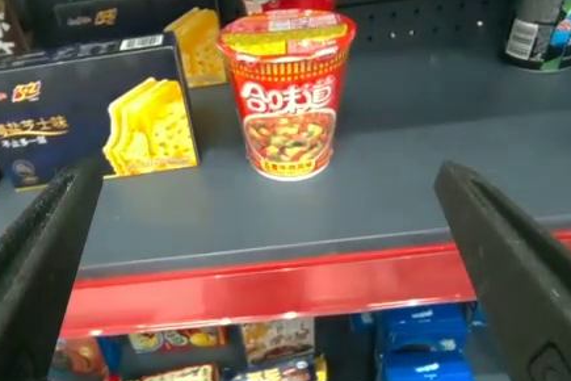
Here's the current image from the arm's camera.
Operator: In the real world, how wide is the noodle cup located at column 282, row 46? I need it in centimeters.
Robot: 7.5 cm
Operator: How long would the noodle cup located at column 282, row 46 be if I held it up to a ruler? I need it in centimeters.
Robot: 12.0 cm
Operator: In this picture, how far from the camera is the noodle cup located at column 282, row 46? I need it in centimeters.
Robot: 26.7 cm
